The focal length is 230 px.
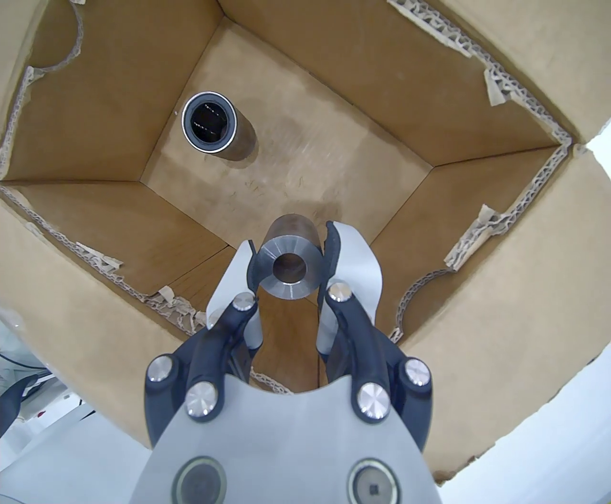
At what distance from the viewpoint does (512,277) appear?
0.397 ft

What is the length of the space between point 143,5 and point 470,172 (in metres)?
0.289

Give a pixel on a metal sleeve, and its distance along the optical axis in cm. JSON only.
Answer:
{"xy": [269, 278], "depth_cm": 11.7}

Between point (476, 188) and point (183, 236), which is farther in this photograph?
point (183, 236)

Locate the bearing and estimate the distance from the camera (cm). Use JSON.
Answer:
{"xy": [210, 121], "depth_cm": 21.6}

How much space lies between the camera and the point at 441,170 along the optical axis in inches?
8.83

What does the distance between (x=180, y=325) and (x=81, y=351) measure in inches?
3.35

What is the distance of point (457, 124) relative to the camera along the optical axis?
0.509 ft

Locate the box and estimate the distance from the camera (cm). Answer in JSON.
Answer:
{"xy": [477, 119], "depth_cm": 13.6}

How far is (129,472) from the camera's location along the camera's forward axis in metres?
0.268

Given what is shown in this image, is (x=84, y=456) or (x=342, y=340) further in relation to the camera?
(x=84, y=456)

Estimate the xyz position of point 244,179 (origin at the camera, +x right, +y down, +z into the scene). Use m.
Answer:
(-0.065, -0.077, 0.273)

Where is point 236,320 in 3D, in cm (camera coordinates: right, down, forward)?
(-2.3, 2.8, 8.3)

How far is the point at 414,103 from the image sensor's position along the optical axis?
0.168m

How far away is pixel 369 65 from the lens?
0.528ft

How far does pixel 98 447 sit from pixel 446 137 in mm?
555

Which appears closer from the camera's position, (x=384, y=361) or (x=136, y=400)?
(x=384, y=361)

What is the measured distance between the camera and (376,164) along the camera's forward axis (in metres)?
0.254

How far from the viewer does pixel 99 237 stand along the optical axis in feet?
0.548

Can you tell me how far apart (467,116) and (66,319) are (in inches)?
12.28
